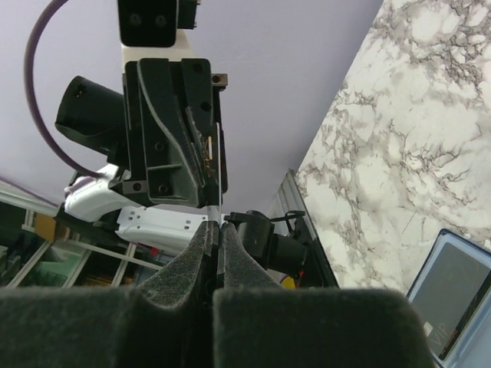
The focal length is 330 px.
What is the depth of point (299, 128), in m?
0.77
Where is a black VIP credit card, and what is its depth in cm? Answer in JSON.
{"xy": [457, 283], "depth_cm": 27.3}
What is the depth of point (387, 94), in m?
0.50
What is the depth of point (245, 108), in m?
0.75
